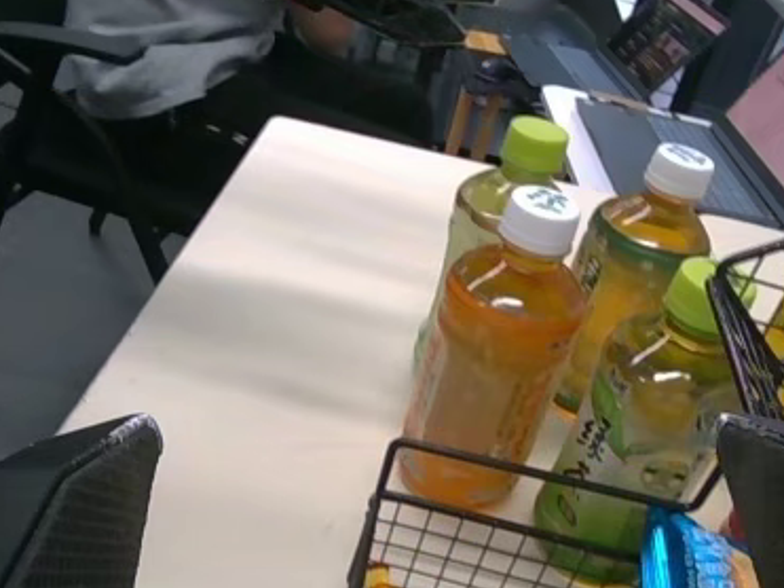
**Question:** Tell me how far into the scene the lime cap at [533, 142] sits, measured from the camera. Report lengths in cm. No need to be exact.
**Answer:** 37

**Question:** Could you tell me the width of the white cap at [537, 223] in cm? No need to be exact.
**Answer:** 3

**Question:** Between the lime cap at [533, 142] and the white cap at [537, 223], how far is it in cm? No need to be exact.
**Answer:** 7

